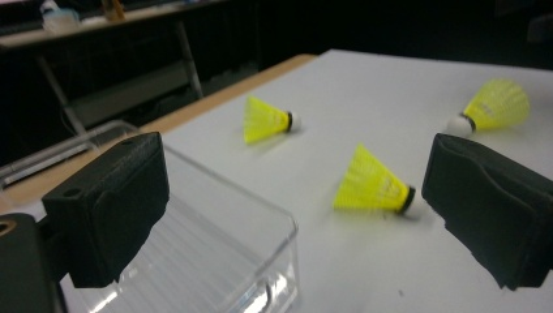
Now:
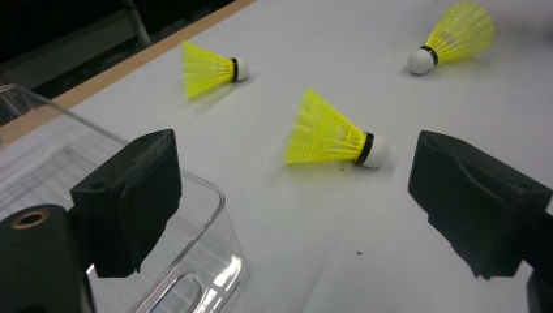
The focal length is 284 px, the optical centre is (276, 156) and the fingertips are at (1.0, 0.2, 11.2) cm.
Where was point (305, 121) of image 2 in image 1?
[355, 171]
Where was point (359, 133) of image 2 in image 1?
[402, 186]
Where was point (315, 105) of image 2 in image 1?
[365, 158]
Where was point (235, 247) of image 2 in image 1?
[293, 273]
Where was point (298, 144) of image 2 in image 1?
[347, 190]
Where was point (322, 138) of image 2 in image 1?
[369, 188]
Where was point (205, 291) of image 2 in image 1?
[270, 301]
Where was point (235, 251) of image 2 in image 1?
[293, 276]
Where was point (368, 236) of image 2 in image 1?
[409, 278]
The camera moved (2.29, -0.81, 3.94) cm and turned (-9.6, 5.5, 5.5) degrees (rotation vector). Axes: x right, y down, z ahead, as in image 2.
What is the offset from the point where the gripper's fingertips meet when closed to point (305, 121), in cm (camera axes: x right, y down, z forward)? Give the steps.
In image 1: (355, 171)
Lens distortion: small
With the camera's turn undone = (355, 171) rotated by (9.6, -5.5, -5.5) degrees = (326, 117)
Parallax in x = 326 − 305 = 21 px
Pixels from centre = 326 − 276 = 50 px
Depth = (focal length × move right − pixels from centre × move ahead) ÷ parallax = (284 × 2.29 − 50 × 3.94) ÷ 21 = (650.36 − 197) ÷ 21 = 453.36 ÷ 21 = 21.6 cm
Right of the camera = (x − centre x) × depth ÷ focal length = (305 − 276) × 21.6 ÷ 284 = 2.2 cm
Down from the camera = (y − centre y) × depth ÷ focal length = (121 − 156) × 21.6 ÷ 284 = -2.7 cm
From the fingertips = (right, down, depth) − fingertips = (2.2, -2.7, 21.6) − (1.0, 0.2, 11.2) = (1.2, -2.9, 10.4) cm
Would closing now pinch that exact spot? no
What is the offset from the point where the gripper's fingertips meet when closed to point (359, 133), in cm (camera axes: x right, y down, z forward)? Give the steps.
In image 1: (402, 186)
Lens distortion: small
With the camera's turn undone = (402, 186) rotated by (9.6, -5.5, -5.5) degrees = (371, 128)
Parallax in x = 371 − 359 = 12 px
Pixels from centre = 371 − 276 = 95 px
Depth = (focal length × move right − pixels from centre × move ahead) ÷ parallax = (284 × 2.29 − 95 × 3.94) ÷ 12 = (650.36 − 374.3) ÷ 12 = 276.06 ÷ 12 = 23.0 cm
Right of the camera = (x − centre x) × depth ÷ focal length = (359 − 276) × 23.0 ÷ 284 = 6.7 cm
Down from the camera = (y − centre y) × depth ÷ focal length = (133 − 156) × 23.0 ÷ 284 = -1.9 cm
From the fingertips = (right, down, depth) − fingertips = (6.7, -1.9, 23.0) − (1.0, 0.2, 11.2) = (5.7, -2.1, 11.8) cm
Would closing now pinch that exact spot? no
